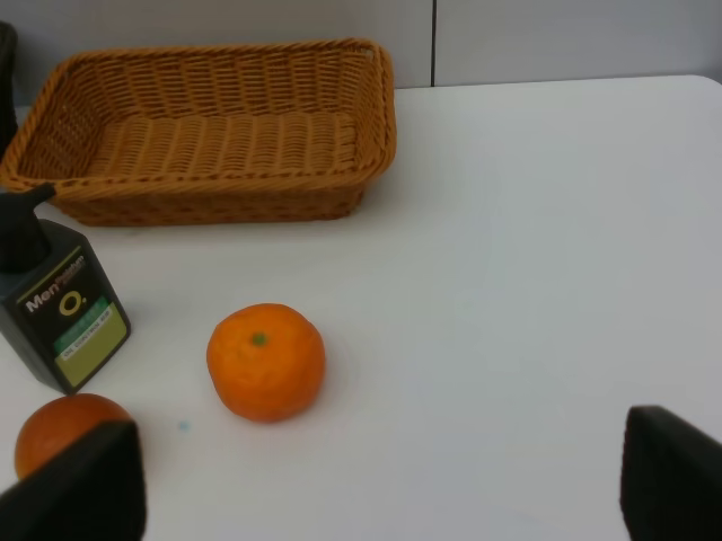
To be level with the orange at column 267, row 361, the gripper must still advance 24 centimeters.
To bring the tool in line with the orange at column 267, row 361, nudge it left.
